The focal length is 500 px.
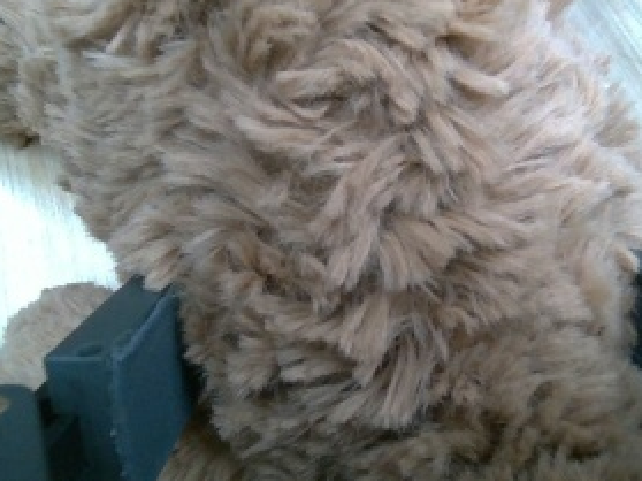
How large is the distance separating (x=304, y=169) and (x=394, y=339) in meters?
0.029

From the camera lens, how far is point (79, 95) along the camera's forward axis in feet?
0.293

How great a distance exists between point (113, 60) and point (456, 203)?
5.9 centimetres

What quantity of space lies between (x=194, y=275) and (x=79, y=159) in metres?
0.032

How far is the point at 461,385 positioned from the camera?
0.245ft

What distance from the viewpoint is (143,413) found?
0.072 meters

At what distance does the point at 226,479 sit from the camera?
90 millimetres

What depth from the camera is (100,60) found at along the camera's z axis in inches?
3.33

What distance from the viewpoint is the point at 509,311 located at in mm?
72

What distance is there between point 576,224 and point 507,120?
0.76 inches

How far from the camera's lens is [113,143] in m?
0.087

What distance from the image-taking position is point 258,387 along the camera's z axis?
7.9cm

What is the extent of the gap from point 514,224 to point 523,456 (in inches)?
1.40

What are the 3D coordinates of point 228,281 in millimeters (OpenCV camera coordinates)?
(-14, 6, 77)

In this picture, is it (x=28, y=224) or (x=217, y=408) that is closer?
(x=217, y=408)

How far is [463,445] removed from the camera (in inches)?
2.95

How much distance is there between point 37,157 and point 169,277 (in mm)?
160

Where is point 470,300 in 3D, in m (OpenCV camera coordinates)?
(0.022, 0.009, 0.073)

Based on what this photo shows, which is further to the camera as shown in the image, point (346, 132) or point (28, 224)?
point (28, 224)

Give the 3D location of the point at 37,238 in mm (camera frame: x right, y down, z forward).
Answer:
(-106, -1, 197)
